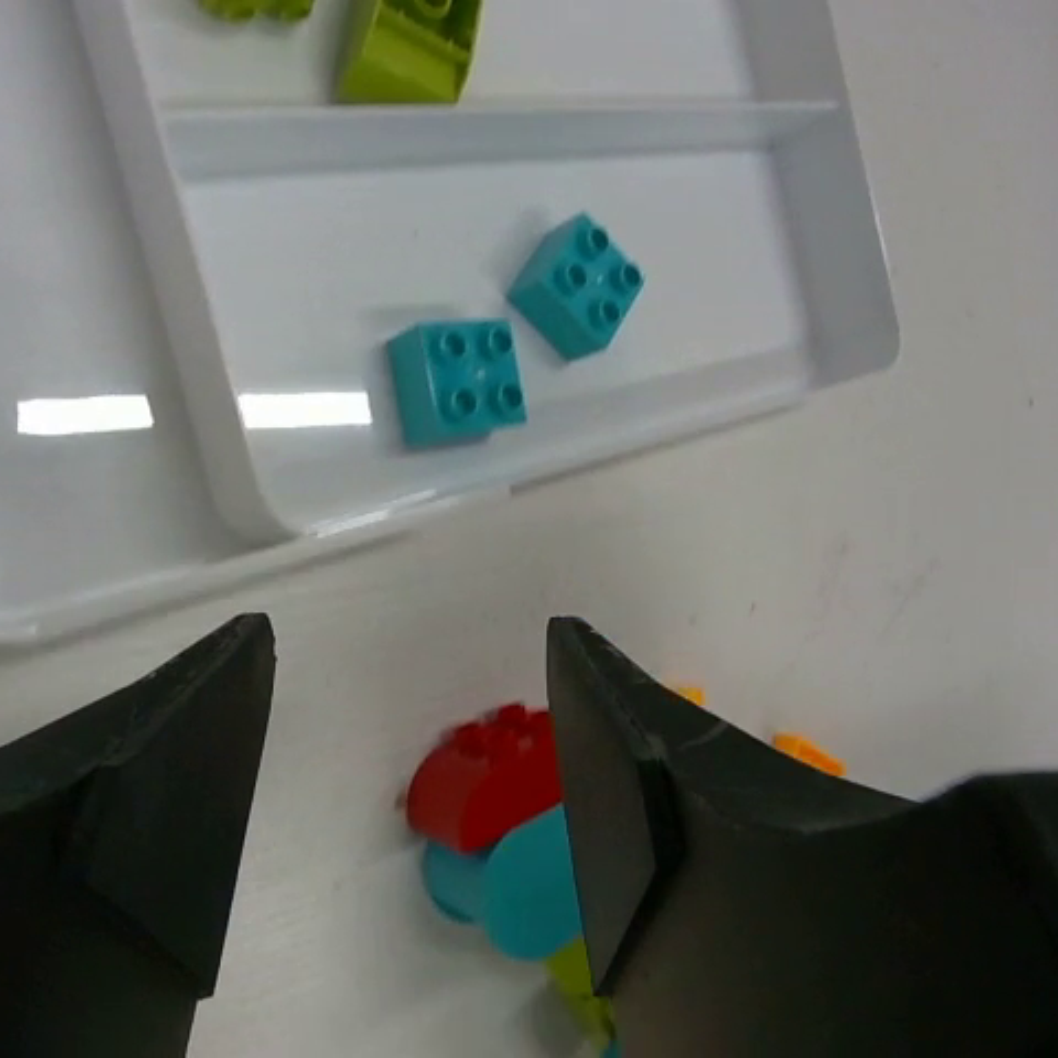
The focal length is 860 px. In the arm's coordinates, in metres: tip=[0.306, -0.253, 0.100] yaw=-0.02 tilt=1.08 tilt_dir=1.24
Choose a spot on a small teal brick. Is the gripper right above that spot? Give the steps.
Small teal brick: at (578, 287)
Going straight down, the gripper lands at: (257, 634)
Gap right in the picture ≈ 0.090 m
Gap up in the picture ≈ 0.105 m
Picture right, in the arm's axes = (cos(yaw), sin(yaw)) = (cos(-0.02), sin(-0.02)) = (1.000, -0.020)
Picture up, in the arm's axes = (-sin(yaw), cos(yaw)) = (0.020, 1.000)
Move = gap right × picture right + gap up × picture up = 0.090 × (1.000, -0.020) + 0.105 × (0.020, 1.000) = (0.092, 0.103) m
Target = tip + move = (0.306, -0.253) + (0.092, 0.103) = (0.398, -0.150) m
Length of the move = √(0.092² + 0.103²) = 0.138 m
Lined up (within 0.02 m)? 0.138 ≥ 0.02, so no
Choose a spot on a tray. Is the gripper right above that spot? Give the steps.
Tray: at (89, 254)
Going straight down, the gripper lands at: (257, 634)
Gap right in the picture ≈ -0.047 m
Gap up in the picture ≈ 0.094 m
Picture right, in the arm's axes = (cos(yaw), sin(yaw)) = (cos(-0.02), sin(-0.02)) = (1.000, -0.020)
Picture up, in the arm's axes = (-sin(yaw), cos(yaw)) = (0.020, 1.000)
Move = gap right × picture right + gap up × picture up = -0.047 × (1.000, -0.020) + 0.094 × (0.020, 1.000) = (-0.045, 0.095) m
Target = tip + move = (0.306, -0.253) + (-0.045, 0.095) = (0.261, -0.158) m
Length of the move = √((-0.045)² + 0.095²) = 0.105 m
Lined up (within 0.02 m)? 0.105 ≥ 0.02, so no
